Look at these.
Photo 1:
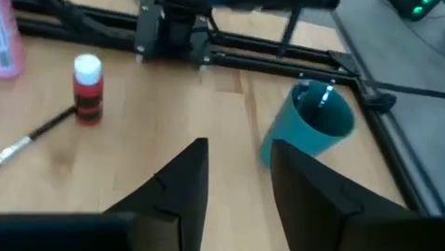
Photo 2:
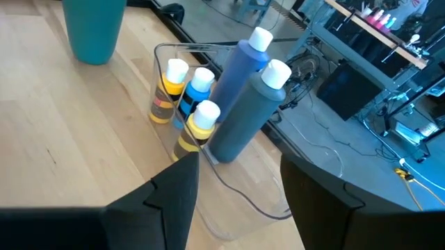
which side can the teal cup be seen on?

left

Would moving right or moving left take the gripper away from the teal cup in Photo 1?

left

